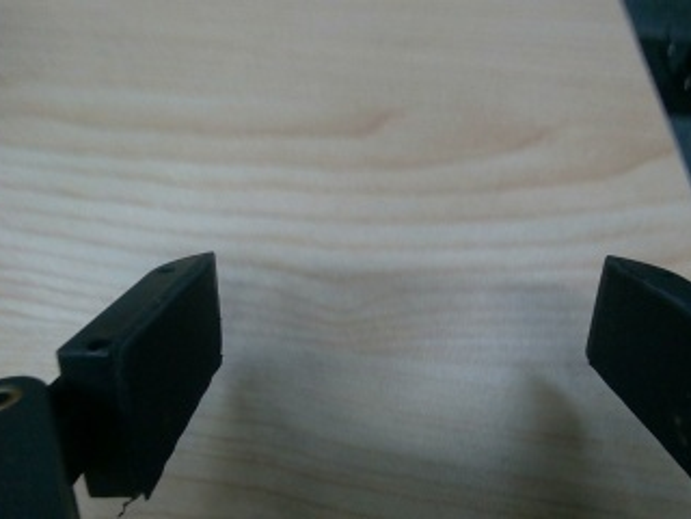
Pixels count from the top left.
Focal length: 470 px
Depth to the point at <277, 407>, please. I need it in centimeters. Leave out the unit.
10.5
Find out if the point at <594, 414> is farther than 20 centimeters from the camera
No
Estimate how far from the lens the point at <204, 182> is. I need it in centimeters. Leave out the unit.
14.1
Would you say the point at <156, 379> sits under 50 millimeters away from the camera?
No
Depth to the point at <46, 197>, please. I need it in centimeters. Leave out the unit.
13.8
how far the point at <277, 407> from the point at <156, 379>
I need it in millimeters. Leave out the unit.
39
